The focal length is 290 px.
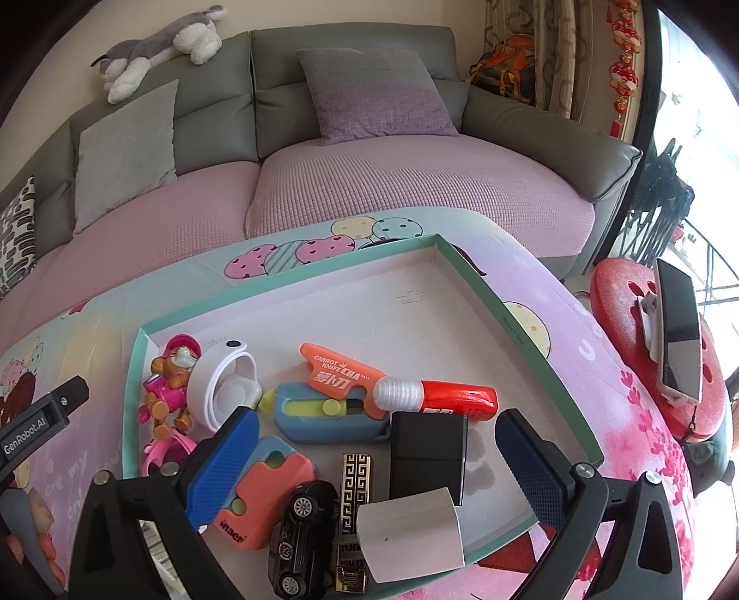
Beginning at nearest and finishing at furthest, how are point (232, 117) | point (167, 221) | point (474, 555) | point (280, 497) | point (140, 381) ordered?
point (474, 555), point (280, 497), point (140, 381), point (167, 221), point (232, 117)

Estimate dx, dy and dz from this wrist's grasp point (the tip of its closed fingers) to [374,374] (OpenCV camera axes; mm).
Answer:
(-1, -8, 38)

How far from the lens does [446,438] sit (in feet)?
0.44

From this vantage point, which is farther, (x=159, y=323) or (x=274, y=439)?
(x=159, y=323)

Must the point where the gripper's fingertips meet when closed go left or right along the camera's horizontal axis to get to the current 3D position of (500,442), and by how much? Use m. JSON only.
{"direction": "right", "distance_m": 0.051}

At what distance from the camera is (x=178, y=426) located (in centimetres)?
13.5

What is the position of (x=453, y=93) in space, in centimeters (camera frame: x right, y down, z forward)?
(28.5, -83.8, 74.1)

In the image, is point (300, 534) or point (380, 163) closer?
point (300, 534)

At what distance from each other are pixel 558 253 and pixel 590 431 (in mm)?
586

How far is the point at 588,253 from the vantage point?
672 millimetres

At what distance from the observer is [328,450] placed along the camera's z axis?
0.16m

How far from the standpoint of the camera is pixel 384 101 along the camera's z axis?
58.3 centimetres

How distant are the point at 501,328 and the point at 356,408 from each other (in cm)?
12.0

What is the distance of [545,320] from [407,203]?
287 millimetres

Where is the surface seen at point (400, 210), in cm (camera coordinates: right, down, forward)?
(3.4, -15.1, 34.9)

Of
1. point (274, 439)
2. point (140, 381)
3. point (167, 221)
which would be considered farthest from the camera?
point (167, 221)

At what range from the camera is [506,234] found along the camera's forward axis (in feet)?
1.07

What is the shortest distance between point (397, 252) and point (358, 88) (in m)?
0.65

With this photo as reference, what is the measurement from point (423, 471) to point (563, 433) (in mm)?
105

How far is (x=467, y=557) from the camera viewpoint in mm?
103

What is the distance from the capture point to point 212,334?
0.21 m

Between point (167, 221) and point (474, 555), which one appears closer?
point (474, 555)

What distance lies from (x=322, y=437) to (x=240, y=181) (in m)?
0.64

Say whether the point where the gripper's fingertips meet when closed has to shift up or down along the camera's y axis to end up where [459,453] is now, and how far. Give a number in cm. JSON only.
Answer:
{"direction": "down", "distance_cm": 2.8}

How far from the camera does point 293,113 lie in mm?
634

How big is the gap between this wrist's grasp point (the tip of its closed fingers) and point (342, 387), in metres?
0.04

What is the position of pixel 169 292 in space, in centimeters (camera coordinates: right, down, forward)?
(-23.2, -3.8, 25.8)
